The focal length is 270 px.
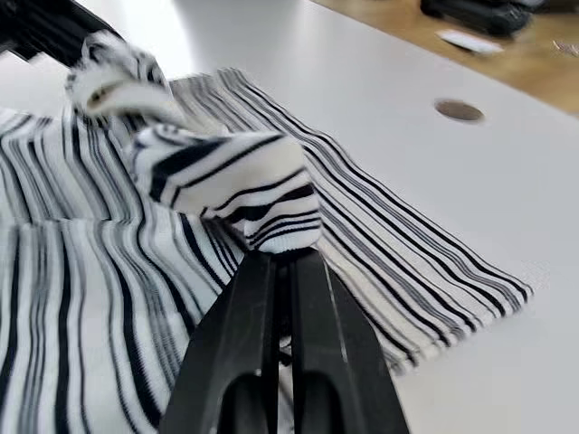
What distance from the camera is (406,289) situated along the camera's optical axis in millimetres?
148

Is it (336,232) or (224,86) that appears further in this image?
(224,86)

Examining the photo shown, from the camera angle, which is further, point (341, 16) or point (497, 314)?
point (341, 16)

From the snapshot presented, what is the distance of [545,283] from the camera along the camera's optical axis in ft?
0.532

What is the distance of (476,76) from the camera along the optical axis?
363 mm

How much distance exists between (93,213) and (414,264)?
0.655ft

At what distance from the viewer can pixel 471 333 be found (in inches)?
5.49

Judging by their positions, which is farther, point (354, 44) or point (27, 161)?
point (354, 44)

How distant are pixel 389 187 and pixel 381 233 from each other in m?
0.051

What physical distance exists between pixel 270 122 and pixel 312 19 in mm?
367

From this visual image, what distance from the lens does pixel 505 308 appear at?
14.8 cm

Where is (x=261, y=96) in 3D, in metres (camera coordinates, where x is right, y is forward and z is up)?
(-0.027, 0.297, 0.146)

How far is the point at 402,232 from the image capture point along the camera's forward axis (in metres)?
0.175

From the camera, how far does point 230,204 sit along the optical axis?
3.24 inches

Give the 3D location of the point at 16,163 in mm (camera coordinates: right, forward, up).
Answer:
(-193, 193, 48)

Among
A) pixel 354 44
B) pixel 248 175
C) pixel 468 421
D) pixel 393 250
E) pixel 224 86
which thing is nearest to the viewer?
pixel 248 175

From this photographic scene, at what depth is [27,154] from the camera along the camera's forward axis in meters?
0.198

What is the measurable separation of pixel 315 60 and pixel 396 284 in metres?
0.349

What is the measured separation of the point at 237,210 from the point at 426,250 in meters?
0.131

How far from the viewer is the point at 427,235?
17.5 centimetres

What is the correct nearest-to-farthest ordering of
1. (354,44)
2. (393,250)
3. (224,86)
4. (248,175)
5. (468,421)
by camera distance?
(248,175) → (468,421) → (393,250) → (224,86) → (354,44)

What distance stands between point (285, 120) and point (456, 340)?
0.224 m

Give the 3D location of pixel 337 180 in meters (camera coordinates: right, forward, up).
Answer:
(0.038, 0.208, 0.039)
